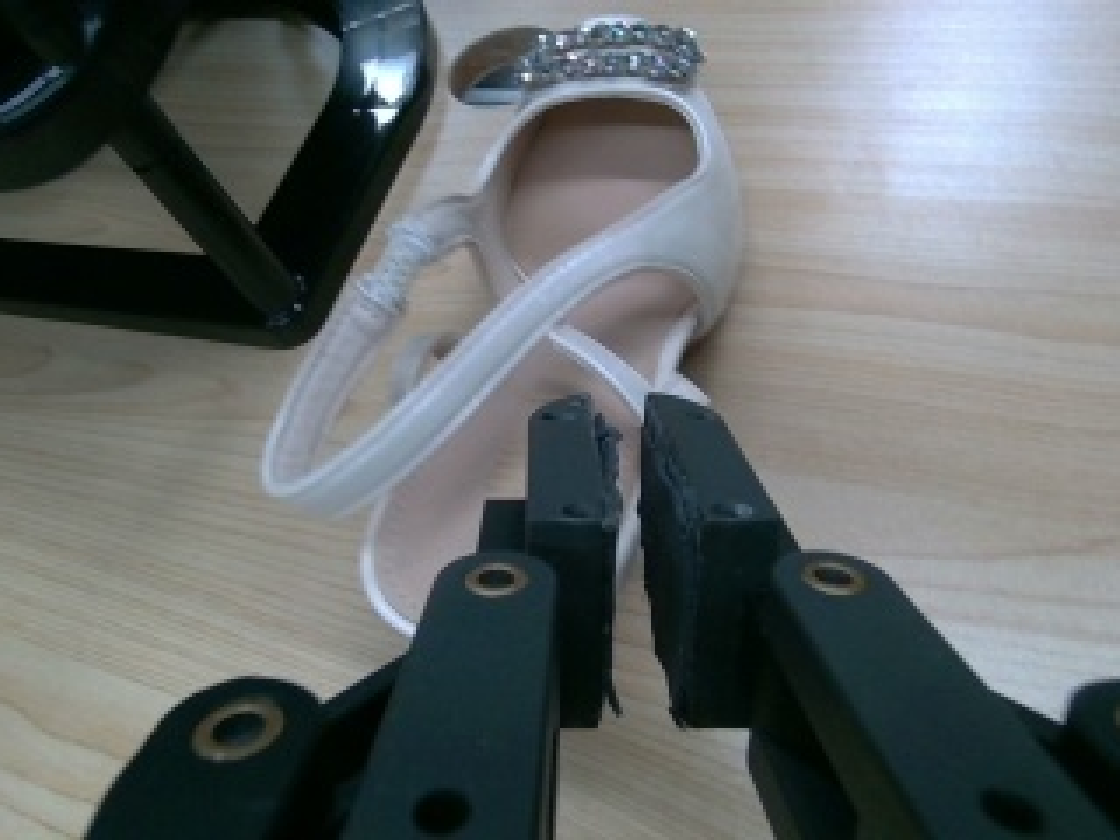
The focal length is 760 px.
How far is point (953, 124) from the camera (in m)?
0.24
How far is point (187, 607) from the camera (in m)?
0.22
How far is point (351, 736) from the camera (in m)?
0.06
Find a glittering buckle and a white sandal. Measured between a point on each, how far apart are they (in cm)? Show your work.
Glittering buckle: at (603, 50), depth ≈ 22.4 cm
White sandal: at (589, 162), depth ≈ 23.5 cm
Difference across the image ≈ 3.0 cm
Depth difference = 23.5 - 22.4 = 1.1 cm
Straight-line distance = sqrt(difference across the image^2 + depth difference^2) = sqrt(3.0^2 + 1.1^2) = 3.2 cm
